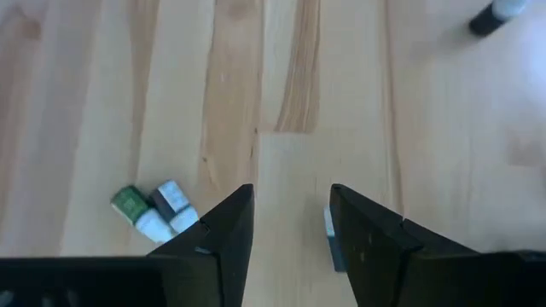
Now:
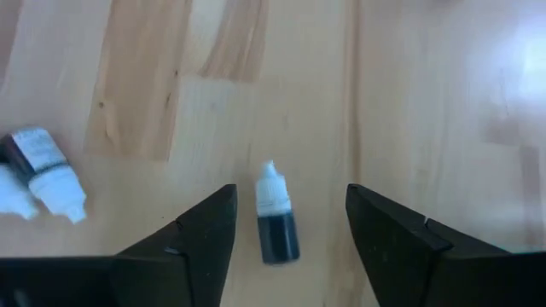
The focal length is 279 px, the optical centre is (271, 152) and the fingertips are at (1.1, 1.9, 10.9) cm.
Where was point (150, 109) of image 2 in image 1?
[239, 160]
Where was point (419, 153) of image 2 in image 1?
[451, 179]
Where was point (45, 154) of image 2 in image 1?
[179, 201]
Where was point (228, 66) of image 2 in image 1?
[293, 122]
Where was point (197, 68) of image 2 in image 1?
[271, 126]
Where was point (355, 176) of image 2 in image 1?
[399, 202]
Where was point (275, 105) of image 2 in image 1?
[332, 148]
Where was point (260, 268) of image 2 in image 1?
[331, 275]
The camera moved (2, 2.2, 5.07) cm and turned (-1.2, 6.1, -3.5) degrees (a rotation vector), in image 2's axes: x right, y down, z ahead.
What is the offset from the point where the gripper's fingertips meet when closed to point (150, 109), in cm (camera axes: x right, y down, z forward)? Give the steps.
Match in image 1: (239, 160)
Lens distortion: small
With the camera's turn undone = (239, 160) rotated by (1.2, -6.1, 3.5) degrees = (208, 151)
Shift in x = 208 - 150 = 58 px
Pixels from centre = 208 - 271 = -63 px
Depth = (focal length × move right - pixels from centre × move ahead) / shift = (279 × 2 - (-63) × 5.07) / 58 = (558 - (-319.41)) / 58 = 877.41 / 58 = 15.1 cm
Right of the camera = (x - centre x) × depth / focal length = (150 - 271) × 15.1 / 279 = -6.5 cm
Down from the camera = (y - centre y) × depth / focal length = (109 - 152) × 15.1 / 279 = -2.3 cm
From the fingertips = (right, down, depth) - fingertips = (-6.5, -2.3, 15.1) - (1.1, 1.9, 10.9) = (-7.6, -4.2, 4.2) cm
Between the fingers? no
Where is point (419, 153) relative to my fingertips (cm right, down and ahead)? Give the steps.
Match in image 1: (451, 179)
Lens distortion: small
With the camera's turn undone = (451, 179) rotated by (1.2, -6.1, 3.5) degrees = (410, 181)
Shift in y = 181 - 153 = 28 px
Pixels from centre = 181 - 152 = 29 px
Depth = (focal length × move down - pixels from centre × move ahead) / shift = (279 × 2.2 - 29 × 5.07) / 28 = (613.8 - 147.03) / 28 = 466.77 / 28 = 16.7 cm
Right of the camera = (x - centre x) × depth / focal length = (419 - 271) × 16.7 / 279 = 8.9 cm
Down from the camera = (y - centre y) × depth / focal length = (153 - 152) × 16.7 / 279 = 0.1 cm
From the fingertips = (right, down, depth) - fingertips = (8.9, 0.1, 16.7) - (1.1, 1.9, 10.9) = (7.8, -1.8, 5.8) cm
Between the fingers? no
